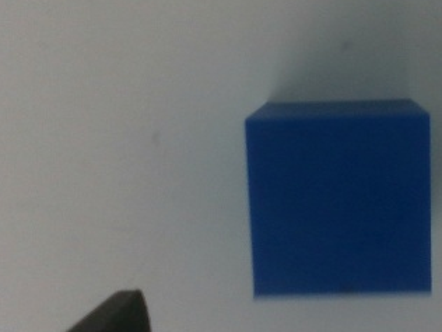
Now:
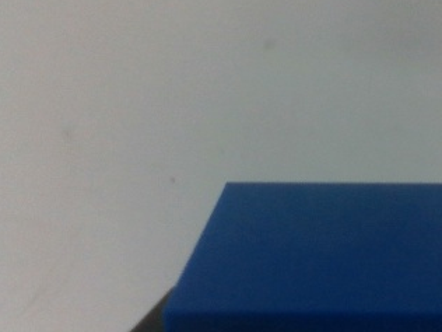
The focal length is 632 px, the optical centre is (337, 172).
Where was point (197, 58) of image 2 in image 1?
[290, 54]
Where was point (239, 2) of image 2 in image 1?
out of view
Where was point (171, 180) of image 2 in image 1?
hidden
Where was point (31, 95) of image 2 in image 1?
[125, 96]
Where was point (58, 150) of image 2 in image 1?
[150, 150]
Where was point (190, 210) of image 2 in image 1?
hidden
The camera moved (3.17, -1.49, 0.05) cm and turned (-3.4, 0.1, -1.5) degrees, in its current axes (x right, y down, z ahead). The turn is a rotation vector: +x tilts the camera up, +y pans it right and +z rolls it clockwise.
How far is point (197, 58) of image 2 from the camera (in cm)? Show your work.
Same point in image 1: (290, 54)
Lens distortion: small
Corrected for the turn = (290, 54) rotated by (3.4, -0.1, 1.5) degrees = (292, 13)
Parallax in x = 292 - 197 = 95 px
Pixels from centre = 292 - 337 = -45 px
Depth = (focal length · move right - pixels from centre · move ahead) / parallax = (632 · 3.17 - (-45) · 0.05) / 95 = (2003.44 - (-2.25)) / 95 = 2005.69 / 95 = 21.1 cm
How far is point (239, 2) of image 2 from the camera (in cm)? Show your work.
Same point in image 1: out of view, so can't triangulate
Depth by eye ≈ 20.8 cm
